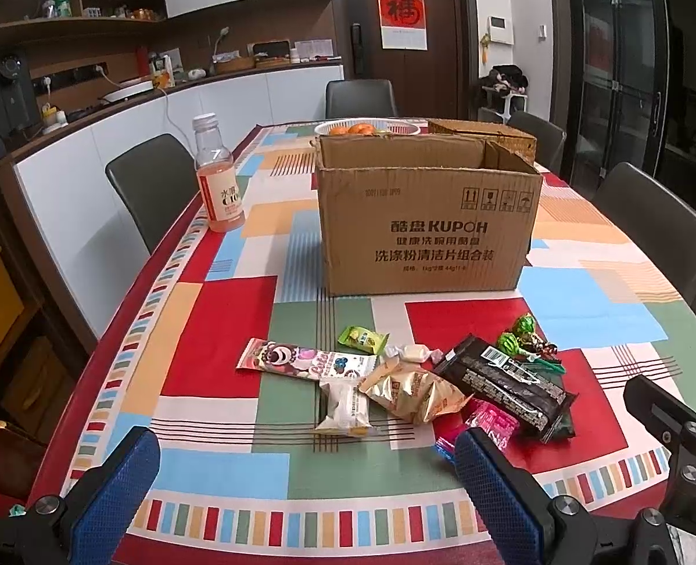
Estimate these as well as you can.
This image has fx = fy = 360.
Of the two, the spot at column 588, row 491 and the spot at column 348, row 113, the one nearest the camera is the spot at column 588, row 491.
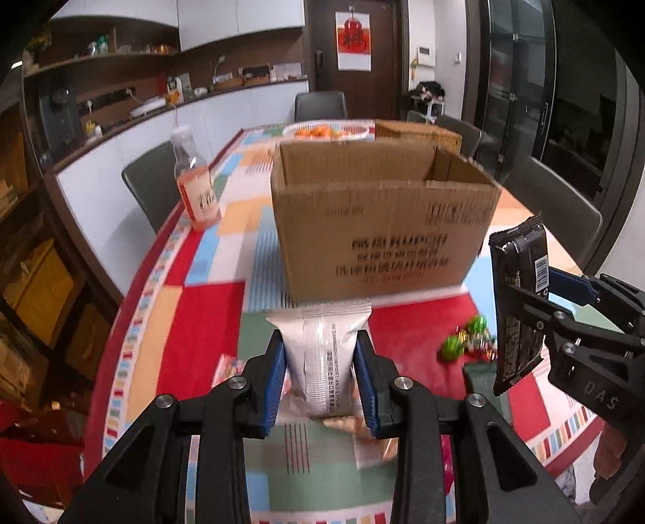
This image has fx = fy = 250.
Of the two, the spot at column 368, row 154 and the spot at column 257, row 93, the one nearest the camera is the spot at column 368, row 154.
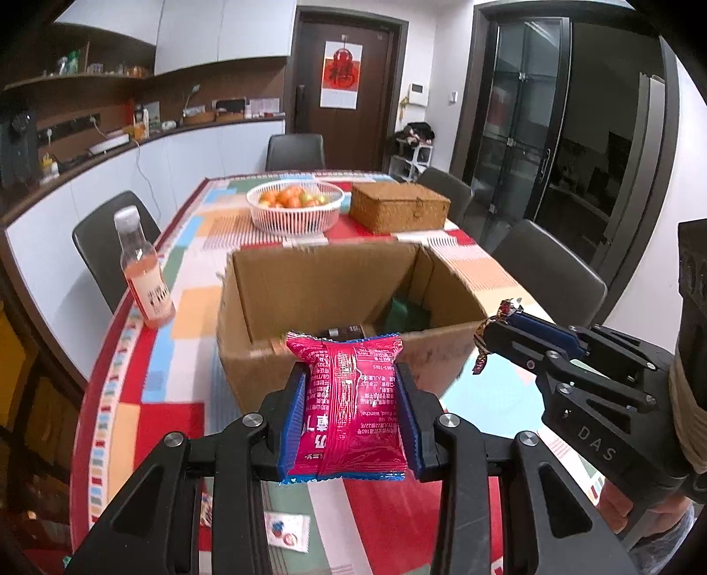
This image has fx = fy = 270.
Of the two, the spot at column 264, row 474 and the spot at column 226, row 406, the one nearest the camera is the spot at column 264, row 474.
